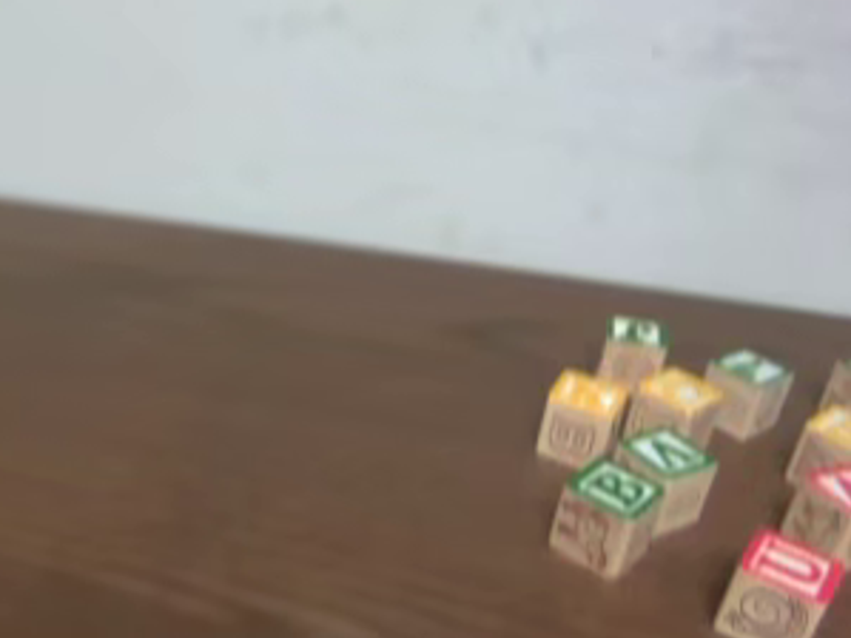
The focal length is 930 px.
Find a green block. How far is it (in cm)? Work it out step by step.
Position in the image: (607, 485)
Opposite edges: (582, 472), (650, 507)
Span in pixels = √((650 - 582)² + (507 - 472)²) = 76 px
True span ≈ 2.8 cm
Depth = focal length · true span / span in pixels = 930 · 2.8 / 76 = 34.3 cm
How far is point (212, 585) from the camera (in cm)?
34.5
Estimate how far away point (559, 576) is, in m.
0.36
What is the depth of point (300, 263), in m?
0.60
